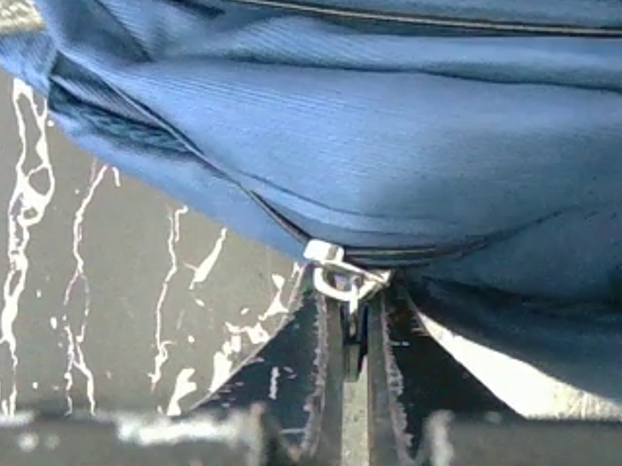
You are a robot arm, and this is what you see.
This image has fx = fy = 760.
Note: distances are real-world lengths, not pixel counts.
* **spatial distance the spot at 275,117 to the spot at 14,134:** 10 inches.
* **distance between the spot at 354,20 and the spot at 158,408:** 8 inches.
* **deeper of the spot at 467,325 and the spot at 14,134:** The spot at 14,134.
